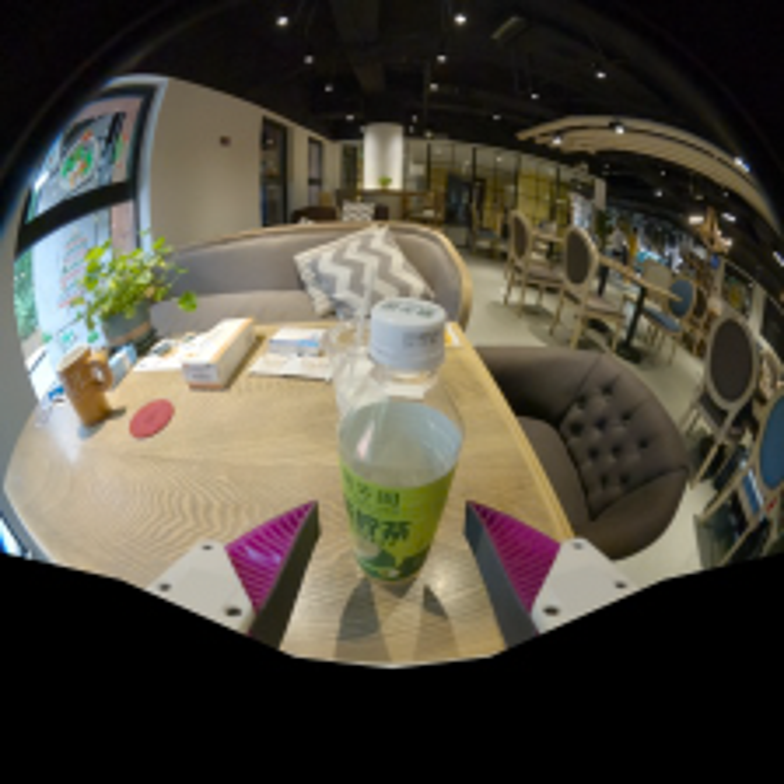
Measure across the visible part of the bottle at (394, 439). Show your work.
Physical span ≈ 5.5 cm
Edges: (341, 439), (460, 439)
Span in the image = 460 - 341 = 119 px
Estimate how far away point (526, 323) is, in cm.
255.4
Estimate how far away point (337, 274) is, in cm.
117.3
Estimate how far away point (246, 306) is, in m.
1.264
